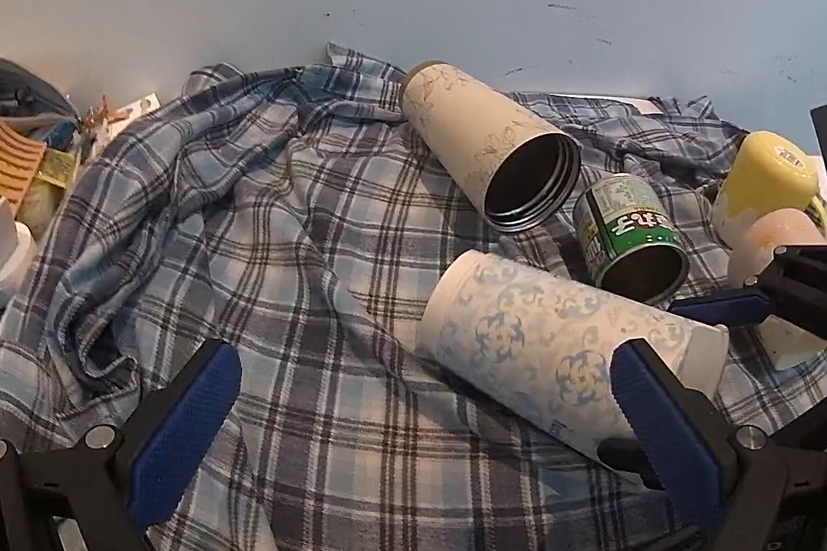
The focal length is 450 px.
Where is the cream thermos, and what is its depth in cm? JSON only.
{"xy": [486, 144], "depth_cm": 28.5}
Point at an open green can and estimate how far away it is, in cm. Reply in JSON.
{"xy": [631, 238], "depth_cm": 23.9}
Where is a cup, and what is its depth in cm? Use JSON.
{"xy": [543, 346], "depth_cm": 17.4}
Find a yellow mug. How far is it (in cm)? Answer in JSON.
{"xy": [765, 176], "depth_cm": 28.3}
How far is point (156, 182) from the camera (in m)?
0.25
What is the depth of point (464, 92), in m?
0.33
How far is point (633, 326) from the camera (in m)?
0.17
